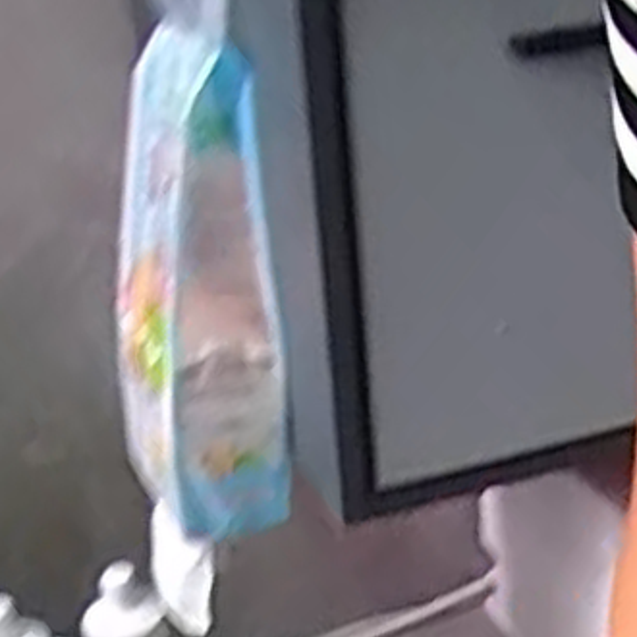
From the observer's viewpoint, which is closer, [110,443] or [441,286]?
[441,286]

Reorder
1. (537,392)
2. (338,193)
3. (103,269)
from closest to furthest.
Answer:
(338,193) → (537,392) → (103,269)

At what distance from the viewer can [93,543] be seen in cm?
144.0

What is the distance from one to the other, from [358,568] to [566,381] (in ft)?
2.032

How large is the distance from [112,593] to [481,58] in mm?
581

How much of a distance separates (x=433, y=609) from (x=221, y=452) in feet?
2.012

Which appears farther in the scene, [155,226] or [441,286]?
[155,226]

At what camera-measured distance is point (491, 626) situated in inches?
56.85

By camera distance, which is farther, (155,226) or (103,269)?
(103,269)

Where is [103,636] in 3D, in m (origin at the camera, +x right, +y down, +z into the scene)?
(-0.186, 0.274, 1.092)

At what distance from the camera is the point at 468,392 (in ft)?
2.785

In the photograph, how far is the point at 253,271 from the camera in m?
0.932

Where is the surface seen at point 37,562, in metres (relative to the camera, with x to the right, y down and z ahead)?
(-0.308, 0.267, 1.388)

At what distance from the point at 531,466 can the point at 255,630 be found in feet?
1.897

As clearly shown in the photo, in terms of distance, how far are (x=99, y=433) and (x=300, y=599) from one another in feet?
0.946

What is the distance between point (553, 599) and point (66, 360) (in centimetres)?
55.9

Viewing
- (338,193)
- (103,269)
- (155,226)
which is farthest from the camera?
(103,269)

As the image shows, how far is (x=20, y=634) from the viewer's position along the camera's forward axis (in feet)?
3.696

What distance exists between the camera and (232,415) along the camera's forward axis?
0.930m

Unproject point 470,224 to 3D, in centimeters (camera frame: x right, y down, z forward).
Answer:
(9.4, -5.8, 82.1)

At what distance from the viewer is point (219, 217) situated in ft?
2.955

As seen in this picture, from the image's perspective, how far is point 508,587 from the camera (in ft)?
4.546

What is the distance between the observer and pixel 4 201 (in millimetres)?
1261
